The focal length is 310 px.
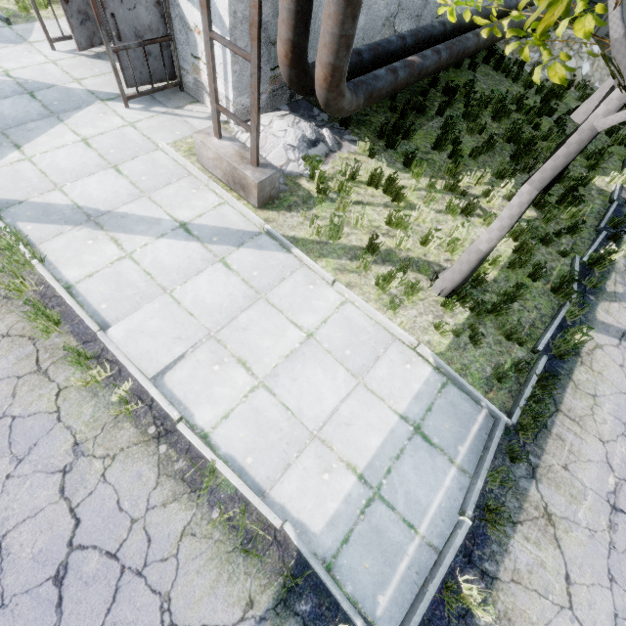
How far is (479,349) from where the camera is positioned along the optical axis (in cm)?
517

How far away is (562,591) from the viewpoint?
3.64 metres

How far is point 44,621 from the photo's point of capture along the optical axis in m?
2.86

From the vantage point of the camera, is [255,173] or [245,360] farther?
[255,173]

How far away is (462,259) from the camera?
193 inches

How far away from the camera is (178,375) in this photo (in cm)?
417

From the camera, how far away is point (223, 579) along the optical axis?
3209 millimetres

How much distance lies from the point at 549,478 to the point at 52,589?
5861 millimetres

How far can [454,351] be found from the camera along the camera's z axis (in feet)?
16.6

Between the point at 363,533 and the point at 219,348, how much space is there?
2914 millimetres

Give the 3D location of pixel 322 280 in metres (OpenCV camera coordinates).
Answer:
(0.16, -0.56, 5.37)

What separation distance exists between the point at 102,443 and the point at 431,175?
8124mm

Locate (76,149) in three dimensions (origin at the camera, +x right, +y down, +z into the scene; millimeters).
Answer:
(-4531, -3143, 6004)

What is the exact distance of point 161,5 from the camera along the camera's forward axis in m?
6.44

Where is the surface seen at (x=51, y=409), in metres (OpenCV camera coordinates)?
(-3.12, 1.15, 3.73)

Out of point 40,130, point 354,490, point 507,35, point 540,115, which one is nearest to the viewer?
point 507,35

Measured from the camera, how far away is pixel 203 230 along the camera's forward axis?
5.50 metres

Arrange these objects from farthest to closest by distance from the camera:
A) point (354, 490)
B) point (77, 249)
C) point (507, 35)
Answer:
point (77, 249) > point (354, 490) > point (507, 35)

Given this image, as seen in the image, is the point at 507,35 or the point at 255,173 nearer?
the point at 507,35

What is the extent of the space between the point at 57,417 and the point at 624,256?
10.9m

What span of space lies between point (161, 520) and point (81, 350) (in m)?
2.20

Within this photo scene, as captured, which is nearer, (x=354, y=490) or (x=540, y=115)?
(x=354, y=490)

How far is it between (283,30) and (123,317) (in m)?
5.60
